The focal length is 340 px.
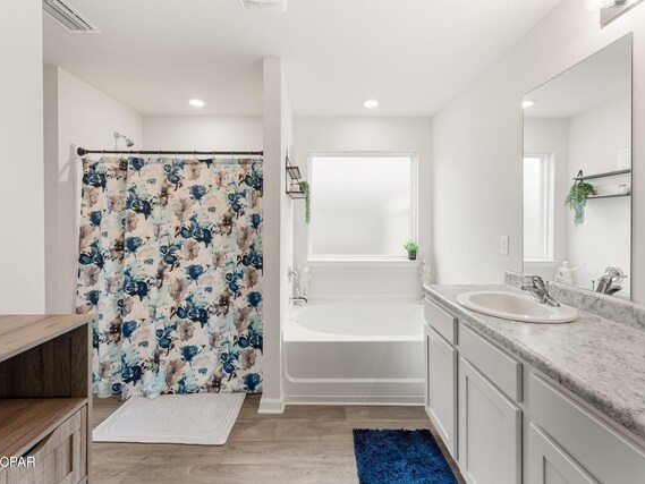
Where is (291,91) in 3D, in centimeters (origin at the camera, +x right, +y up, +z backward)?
(-26, 128, -290)

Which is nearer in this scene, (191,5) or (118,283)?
(191,5)

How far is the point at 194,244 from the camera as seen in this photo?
246 cm

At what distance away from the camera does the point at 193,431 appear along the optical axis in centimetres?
209

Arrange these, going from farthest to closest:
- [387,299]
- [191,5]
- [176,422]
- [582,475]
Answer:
1. [387,299]
2. [176,422]
3. [191,5]
4. [582,475]

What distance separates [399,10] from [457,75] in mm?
999

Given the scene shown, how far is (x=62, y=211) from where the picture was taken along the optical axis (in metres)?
2.55

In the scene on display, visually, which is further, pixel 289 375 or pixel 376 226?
pixel 376 226

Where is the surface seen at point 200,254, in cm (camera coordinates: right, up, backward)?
(-89, -9, -246)

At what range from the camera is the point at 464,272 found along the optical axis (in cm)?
290

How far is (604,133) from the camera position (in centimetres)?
152

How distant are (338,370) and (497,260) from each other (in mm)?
1357

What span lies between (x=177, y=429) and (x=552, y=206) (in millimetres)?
2513

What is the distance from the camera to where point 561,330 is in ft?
4.29

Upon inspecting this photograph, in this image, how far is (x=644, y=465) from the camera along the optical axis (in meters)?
0.71

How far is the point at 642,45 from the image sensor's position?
1.36m

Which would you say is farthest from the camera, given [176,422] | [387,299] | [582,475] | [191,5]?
[387,299]

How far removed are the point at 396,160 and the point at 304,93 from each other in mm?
1310

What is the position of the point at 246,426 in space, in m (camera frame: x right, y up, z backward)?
(-0.48, -1.17, -2.16)

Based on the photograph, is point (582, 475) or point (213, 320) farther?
point (213, 320)

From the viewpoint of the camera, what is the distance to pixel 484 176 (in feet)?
8.37

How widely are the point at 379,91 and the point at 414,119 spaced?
86cm

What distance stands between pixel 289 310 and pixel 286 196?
105 cm
